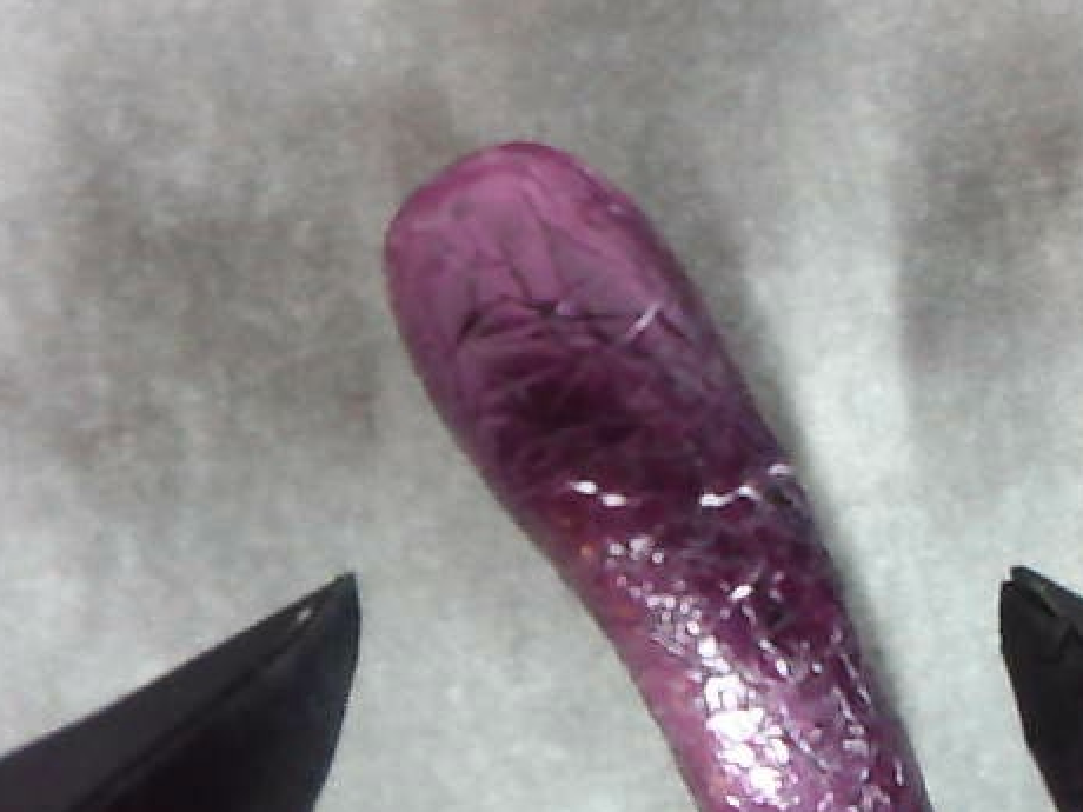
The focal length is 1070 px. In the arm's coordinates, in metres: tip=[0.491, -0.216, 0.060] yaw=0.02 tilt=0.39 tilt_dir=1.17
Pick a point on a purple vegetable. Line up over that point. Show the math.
Purple vegetable: pixel (653, 535)
Spot straight below the gripper: (669, 594)
Gap right in the image ≈ -0.003 m
Gap up in the image ≈ 0.008 m
Image right, in the arm's axes = (cos(yaw), sin(yaw)) = (cos(0.02), sin(0.02)) = (1.000, 0.020)
Image up, in the arm's axes = (-sin(yaw), cos(yaw)) = (-0.020, 1.000)
Move = gap right * image right + gap up * image up = -0.003 * (1.000, 0.020) + 0.008 * (-0.020, 1.000) = (-0.003, 0.008) m
New position = tip + move = (0.491, -0.216) + (-0.003, 0.008) = (0.488, -0.208) m
Length of the move = sqrt((-0.003)^2 + 0.008^2) = 0.009 m
Already lined up (within 0.02 m)? 0.009 < 0.02, so yes
